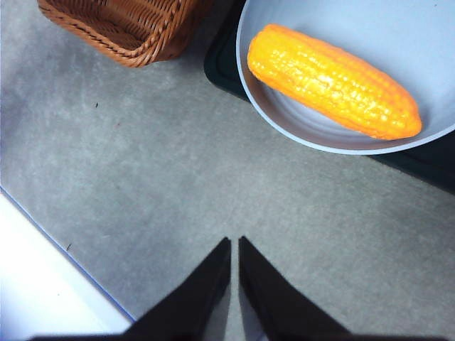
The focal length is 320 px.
Q1. Report the longest visible dimension of the yellow-orange corn. Report lengths in centimetres. Answer in JSON.
A1. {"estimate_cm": 13.2}

Q2. The plate — depth, in centimetres? Answer in JSON.
A2. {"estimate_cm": 24.6}

Q3. How far does the basket located at (138, 33) sit from the yellow-orange corn located at (335, 83), in centimetres? Answer in JSON.
A3. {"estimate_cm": 23.3}

